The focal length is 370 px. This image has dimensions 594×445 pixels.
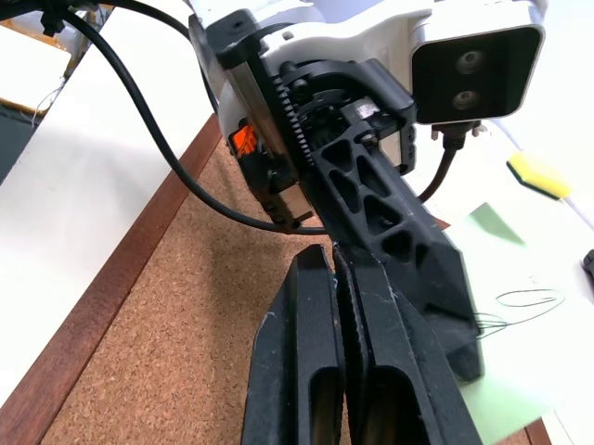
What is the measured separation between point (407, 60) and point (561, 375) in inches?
4.24

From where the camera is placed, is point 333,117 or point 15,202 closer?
point 333,117

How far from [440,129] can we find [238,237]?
0.14m

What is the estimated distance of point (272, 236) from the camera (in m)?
0.26

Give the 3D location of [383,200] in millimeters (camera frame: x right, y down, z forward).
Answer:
(26, -6, 102)

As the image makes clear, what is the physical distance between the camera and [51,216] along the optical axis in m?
0.20

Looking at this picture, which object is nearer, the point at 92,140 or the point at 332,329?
the point at 332,329

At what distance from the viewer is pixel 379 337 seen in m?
0.06

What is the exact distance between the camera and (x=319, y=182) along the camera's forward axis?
0.369 ft

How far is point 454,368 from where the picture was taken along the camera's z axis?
88 mm

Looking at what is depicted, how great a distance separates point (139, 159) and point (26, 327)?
14.0cm

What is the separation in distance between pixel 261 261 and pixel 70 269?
107 millimetres

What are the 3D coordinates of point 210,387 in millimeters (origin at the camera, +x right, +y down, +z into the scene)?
(-38, 77, 169)

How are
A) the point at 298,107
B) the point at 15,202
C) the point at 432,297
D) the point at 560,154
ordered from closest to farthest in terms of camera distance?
the point at 432,297 < the point at 298,107 < the point at 15,202 < the point at 560,154

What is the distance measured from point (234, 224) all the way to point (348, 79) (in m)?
0.15

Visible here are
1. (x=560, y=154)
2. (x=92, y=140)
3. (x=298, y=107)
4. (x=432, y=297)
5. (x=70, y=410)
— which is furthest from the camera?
(x=560, y=154)

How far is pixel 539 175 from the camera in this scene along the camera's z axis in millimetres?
579

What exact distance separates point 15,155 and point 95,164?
0.04 meters

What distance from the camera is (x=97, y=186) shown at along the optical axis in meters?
0.23

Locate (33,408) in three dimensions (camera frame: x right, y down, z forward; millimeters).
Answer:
(-97, 70, 136)

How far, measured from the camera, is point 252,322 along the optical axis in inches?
7.96

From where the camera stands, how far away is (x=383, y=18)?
12.6 centimetres

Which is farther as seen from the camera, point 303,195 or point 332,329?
point 303,195
